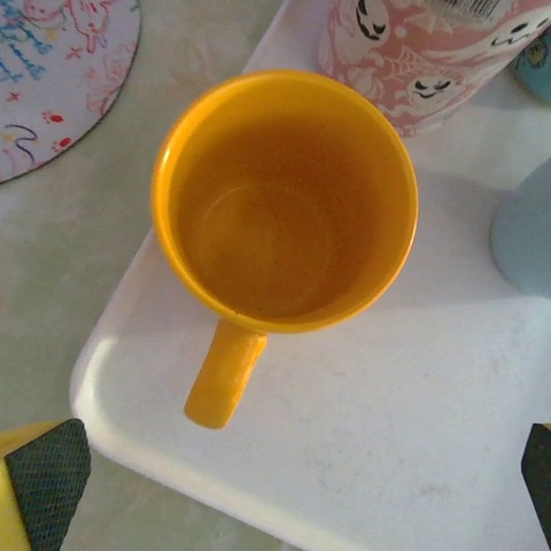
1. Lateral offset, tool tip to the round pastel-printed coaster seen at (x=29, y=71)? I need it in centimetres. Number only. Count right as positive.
-14.0
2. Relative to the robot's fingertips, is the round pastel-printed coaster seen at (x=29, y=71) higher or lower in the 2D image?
higher
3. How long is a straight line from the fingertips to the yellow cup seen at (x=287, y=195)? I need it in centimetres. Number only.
14.9
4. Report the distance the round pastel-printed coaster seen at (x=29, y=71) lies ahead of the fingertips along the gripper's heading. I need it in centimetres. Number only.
17.5
